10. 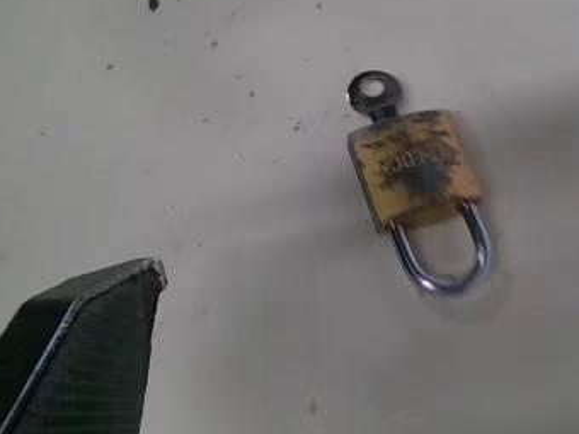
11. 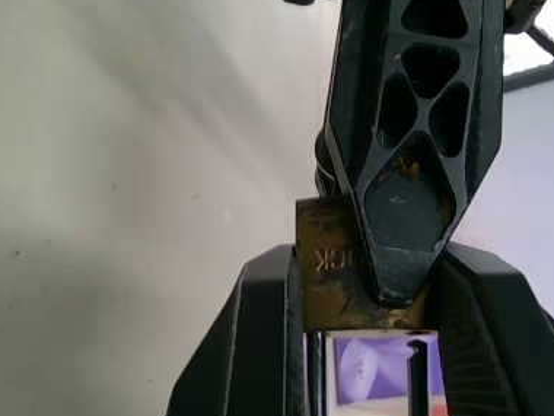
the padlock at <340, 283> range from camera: 90mm
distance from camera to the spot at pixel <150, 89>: 239mm
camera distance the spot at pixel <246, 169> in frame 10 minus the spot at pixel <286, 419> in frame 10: 26mm
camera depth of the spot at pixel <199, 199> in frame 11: 253mm
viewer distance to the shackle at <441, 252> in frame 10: 140mm
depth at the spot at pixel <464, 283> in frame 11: 78mm
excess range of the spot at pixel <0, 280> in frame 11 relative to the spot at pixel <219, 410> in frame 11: 88mm
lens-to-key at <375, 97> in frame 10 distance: 156mm
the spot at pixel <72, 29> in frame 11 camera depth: 200mm
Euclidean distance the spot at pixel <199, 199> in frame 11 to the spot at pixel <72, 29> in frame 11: 85mm
